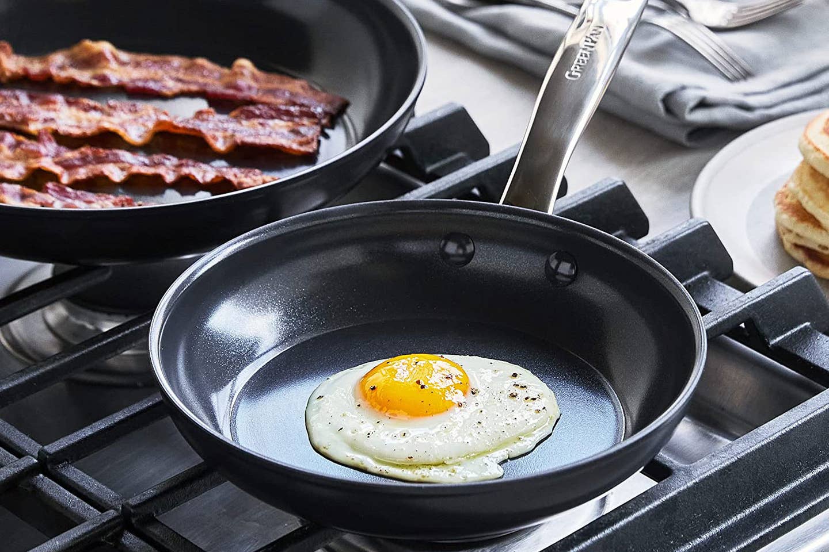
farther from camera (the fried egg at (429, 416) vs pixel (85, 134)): pixel (85, 134)
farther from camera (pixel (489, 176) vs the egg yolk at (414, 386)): pixel (489, 176)
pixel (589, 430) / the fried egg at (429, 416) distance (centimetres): 6.0
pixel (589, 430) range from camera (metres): 0.642
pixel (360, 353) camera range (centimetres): 69.0
